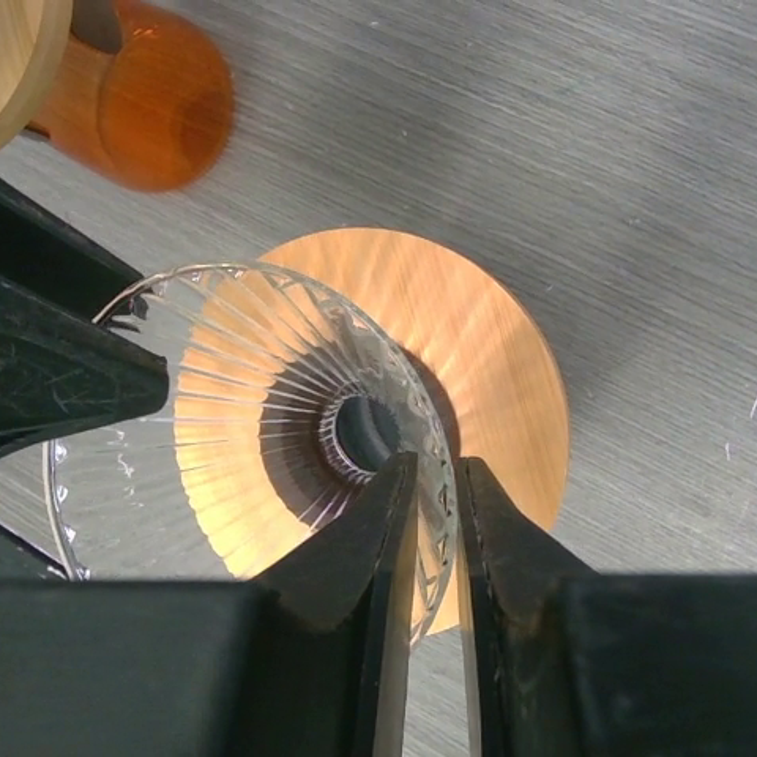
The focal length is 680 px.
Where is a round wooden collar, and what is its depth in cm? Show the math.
Location: (448, 314)
Endpoints: (341, 230), (566, 461)
Apparent span = sqrt((566 - 341)^2 + (461 - 230)^2) = 322 px
Physical span ≈ 8.9 cm
Depth = focal length * physical span / apparent span = 680 * 8.9 / 322 = 18.8 cm
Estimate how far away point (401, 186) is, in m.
0.331
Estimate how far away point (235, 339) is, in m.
0.193
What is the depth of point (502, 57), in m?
0.315
